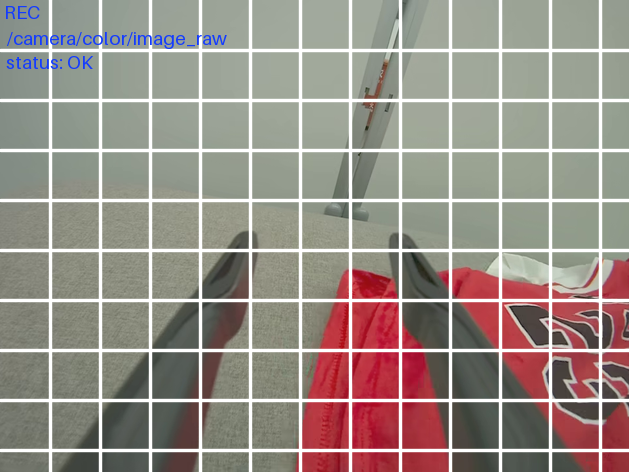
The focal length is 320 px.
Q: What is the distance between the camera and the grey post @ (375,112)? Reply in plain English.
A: Approximately 650 millimeters.
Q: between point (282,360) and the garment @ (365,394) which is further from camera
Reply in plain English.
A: Farther: point (282,360)
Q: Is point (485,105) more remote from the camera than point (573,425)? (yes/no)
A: Yes.
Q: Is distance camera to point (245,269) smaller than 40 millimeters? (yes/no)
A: No.
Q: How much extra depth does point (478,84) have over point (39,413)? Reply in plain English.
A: Close to 468 millimeters.
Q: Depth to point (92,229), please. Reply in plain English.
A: It's about 298 millimeters away.
